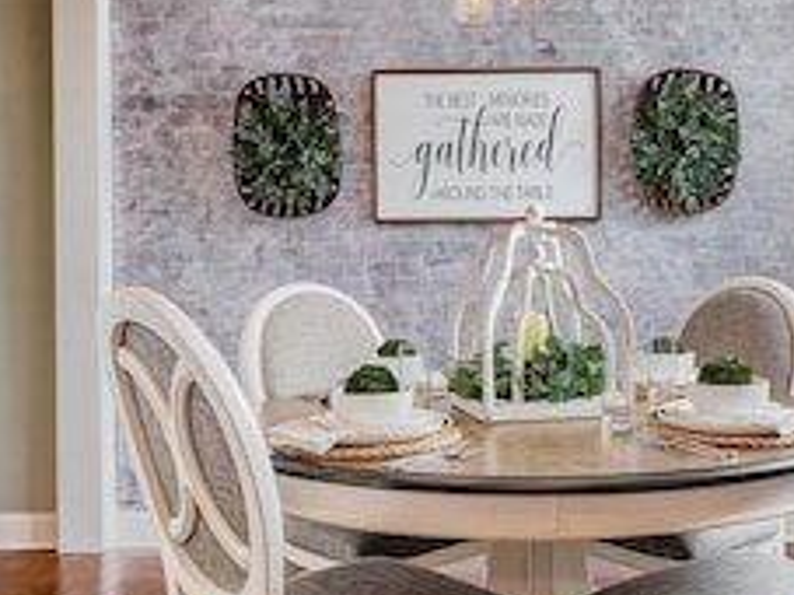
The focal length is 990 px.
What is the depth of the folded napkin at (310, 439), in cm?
163.5
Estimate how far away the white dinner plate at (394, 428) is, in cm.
164.4
